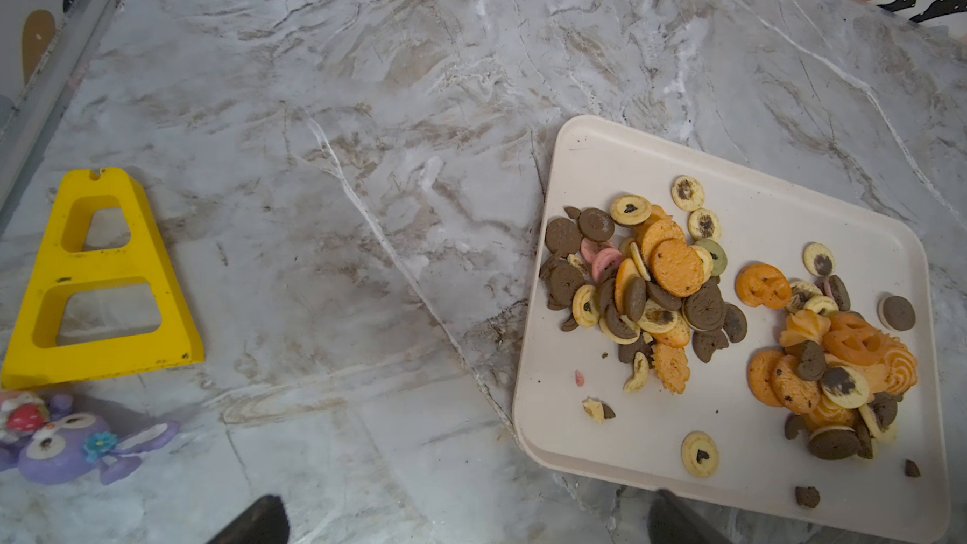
Quick sanity check: is the tray seen at (609, 159) closer than 500 millimetres to the end effector tips? True or false?
True.
